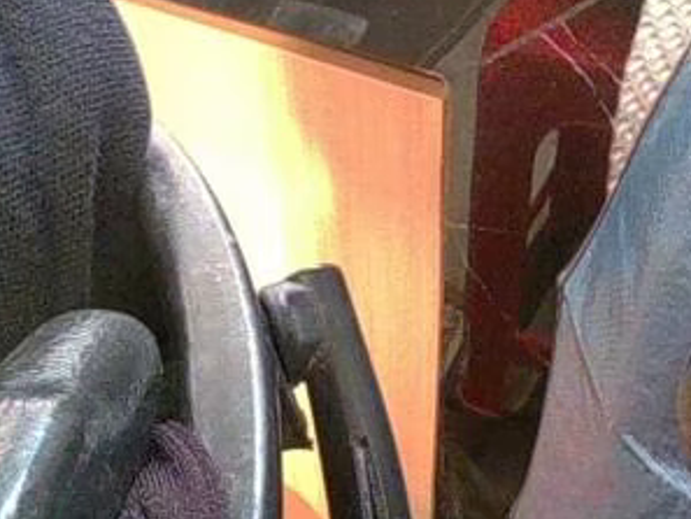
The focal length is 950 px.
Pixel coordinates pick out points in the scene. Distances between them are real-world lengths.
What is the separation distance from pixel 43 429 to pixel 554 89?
0.405 meters

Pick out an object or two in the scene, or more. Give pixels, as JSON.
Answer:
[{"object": "wooden panel", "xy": [289, 245]}]

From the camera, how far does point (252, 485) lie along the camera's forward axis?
0.097 m

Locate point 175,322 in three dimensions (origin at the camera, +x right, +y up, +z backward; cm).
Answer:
(-2.2, -0.8, -12.5)

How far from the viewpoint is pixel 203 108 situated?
2.000 ft

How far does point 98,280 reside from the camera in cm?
14.1

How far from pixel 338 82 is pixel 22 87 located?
0.410 meters

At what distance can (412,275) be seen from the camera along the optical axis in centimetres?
60.3

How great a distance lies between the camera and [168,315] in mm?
129

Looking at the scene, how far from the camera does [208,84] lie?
0.593 m

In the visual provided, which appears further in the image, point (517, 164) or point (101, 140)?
point (517, 164)

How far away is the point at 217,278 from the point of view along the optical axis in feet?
0.418

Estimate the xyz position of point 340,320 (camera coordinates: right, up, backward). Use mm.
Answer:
(0, -8, -130)

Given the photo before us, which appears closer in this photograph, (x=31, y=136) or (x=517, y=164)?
(x=31, y=136)

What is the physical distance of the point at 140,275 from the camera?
144 mm

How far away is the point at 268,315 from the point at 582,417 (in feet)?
1.119

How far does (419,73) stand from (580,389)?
0.590 ft
